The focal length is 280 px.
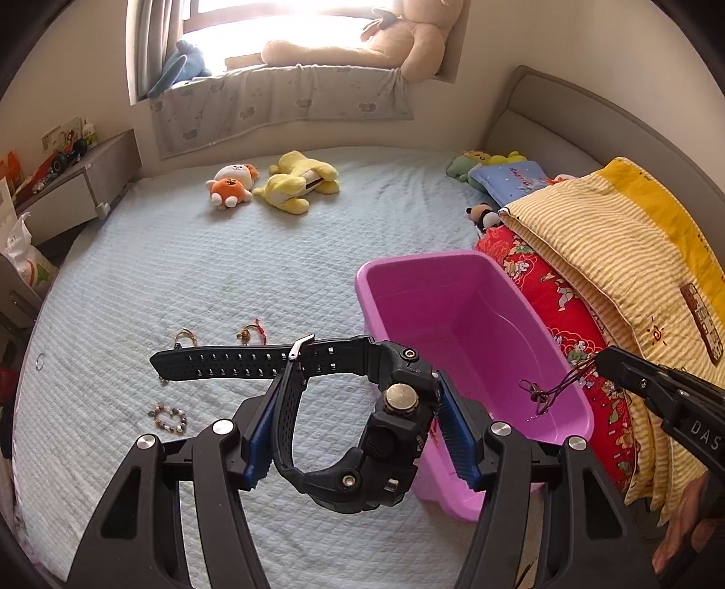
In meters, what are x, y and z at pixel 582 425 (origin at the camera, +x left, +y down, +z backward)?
(-0.297, 0.165, -0.260)

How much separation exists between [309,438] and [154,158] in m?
1.29

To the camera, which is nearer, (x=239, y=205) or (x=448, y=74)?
(x=239, y=205)

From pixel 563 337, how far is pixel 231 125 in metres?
1.29

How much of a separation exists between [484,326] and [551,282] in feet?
0.50

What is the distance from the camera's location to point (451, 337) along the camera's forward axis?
549 millimetres

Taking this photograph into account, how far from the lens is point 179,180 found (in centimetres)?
86.2

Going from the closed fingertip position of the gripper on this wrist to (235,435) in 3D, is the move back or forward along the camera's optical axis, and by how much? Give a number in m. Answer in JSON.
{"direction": "back", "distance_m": 0.060}

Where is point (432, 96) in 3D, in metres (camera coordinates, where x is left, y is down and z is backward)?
(-0.327, -0.970, -1.009)

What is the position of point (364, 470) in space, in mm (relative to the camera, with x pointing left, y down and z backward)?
(0, 46, -66)

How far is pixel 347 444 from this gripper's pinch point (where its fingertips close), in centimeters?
32.4

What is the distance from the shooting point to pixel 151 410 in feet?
1.20

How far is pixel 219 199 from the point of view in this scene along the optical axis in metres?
0.70

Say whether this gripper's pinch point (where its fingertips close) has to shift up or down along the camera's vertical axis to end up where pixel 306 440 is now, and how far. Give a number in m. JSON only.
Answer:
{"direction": "down", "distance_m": 0.178}

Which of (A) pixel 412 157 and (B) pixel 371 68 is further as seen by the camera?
(A) pixel 412 157

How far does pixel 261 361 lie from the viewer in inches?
4.42

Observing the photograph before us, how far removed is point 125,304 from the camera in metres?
0.49

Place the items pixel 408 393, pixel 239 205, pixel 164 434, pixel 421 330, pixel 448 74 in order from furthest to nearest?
pixel 448 74, pixel 239 205, pixel 421 330, pixel 164 434, pixel 408 393

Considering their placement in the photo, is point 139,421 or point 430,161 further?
point 430,161

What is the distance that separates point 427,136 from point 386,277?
1.13 meters

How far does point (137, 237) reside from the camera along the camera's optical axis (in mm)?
637

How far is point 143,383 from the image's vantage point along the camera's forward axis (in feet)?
1.29

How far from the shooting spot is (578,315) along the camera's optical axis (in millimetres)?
354

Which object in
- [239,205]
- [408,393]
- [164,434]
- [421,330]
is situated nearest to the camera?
[408,393]

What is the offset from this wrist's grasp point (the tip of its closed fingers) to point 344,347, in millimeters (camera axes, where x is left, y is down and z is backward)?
(7, -17, 22)

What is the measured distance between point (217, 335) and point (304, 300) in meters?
0.19

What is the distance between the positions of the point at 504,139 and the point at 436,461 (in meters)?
1.42
